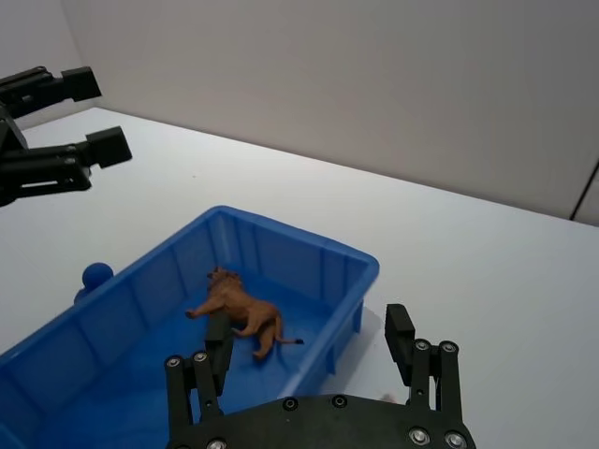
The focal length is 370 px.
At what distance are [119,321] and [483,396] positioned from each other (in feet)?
0.960

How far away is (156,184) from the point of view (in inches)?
22.01

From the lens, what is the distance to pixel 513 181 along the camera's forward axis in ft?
1.543

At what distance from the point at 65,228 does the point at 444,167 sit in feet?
1.686

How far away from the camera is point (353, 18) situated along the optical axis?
1.539 ft

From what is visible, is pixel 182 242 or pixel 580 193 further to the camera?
pixel 580 193

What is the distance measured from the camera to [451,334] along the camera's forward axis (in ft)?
1.065

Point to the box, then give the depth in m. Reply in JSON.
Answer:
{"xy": [299, 241], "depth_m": 0.327}

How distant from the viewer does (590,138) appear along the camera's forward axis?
0.405 m

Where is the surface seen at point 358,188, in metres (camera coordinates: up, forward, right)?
(0.052, 0.528, 0.087)

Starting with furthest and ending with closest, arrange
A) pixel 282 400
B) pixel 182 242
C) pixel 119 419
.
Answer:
pixel 182 242 → pixel 119 419 → pixel 282 400

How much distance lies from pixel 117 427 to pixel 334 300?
197 millimetres

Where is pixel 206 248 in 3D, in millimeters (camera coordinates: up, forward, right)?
(-23, 366, -91)

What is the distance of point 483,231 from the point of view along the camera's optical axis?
0.439 metres

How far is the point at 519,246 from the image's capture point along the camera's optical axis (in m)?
0.415

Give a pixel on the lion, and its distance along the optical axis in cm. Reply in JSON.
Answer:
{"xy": [239, 310], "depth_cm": 32.3}

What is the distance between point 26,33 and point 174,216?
1.848 ft

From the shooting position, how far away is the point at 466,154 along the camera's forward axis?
1.588ft

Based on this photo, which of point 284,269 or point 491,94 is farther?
point 491,94
